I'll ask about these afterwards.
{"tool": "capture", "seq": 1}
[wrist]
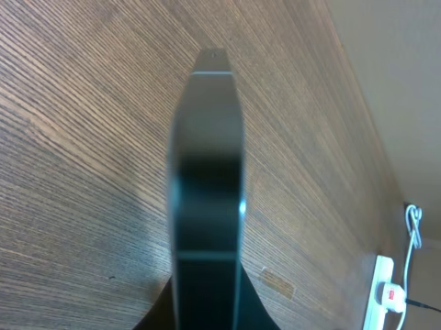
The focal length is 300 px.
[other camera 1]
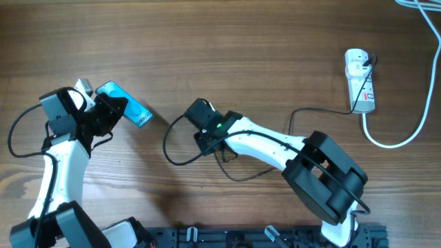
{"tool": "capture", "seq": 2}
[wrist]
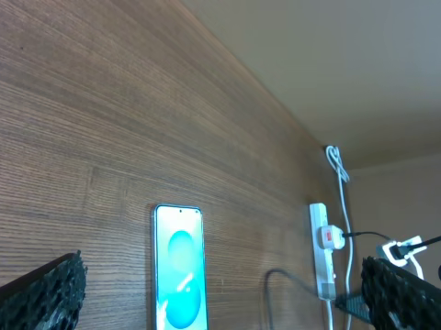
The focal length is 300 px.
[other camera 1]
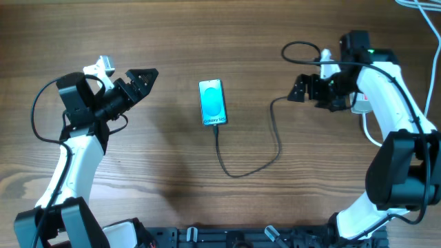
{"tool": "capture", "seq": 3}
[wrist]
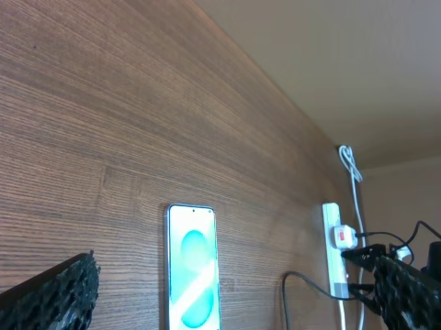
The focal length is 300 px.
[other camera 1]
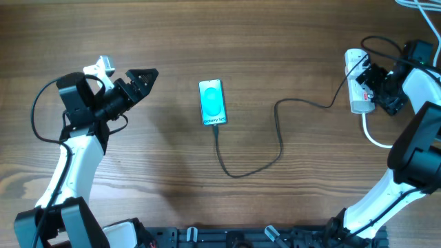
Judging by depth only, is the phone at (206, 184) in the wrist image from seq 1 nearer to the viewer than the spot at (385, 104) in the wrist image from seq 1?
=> yes
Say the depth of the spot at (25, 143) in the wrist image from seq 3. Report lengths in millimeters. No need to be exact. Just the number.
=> 217
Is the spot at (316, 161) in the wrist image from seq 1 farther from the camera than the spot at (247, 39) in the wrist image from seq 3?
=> no
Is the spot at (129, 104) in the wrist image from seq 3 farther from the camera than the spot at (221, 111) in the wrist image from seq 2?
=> no
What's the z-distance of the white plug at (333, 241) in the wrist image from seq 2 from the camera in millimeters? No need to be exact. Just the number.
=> 616
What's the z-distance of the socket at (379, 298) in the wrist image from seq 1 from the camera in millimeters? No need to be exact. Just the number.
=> 611
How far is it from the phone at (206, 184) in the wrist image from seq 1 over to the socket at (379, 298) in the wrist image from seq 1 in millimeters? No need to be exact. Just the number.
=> 704
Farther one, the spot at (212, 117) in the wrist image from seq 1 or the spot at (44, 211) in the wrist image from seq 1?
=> spot at (44, 211) in the wrist image from seq 1
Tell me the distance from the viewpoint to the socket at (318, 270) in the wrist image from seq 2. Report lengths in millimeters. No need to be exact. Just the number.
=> 624
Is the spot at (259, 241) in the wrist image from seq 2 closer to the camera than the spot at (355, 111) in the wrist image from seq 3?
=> yes
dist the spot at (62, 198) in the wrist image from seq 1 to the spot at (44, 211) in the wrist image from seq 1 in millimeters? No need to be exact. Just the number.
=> 12
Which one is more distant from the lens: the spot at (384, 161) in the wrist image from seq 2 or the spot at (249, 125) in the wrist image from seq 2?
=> spot at (384, 161) in the wrist image from seq 2
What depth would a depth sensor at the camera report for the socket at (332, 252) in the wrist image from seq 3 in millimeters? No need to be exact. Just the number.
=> 625
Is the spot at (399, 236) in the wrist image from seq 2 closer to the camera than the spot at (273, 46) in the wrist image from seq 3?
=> no
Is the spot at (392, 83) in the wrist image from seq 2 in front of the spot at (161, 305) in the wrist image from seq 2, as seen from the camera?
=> no
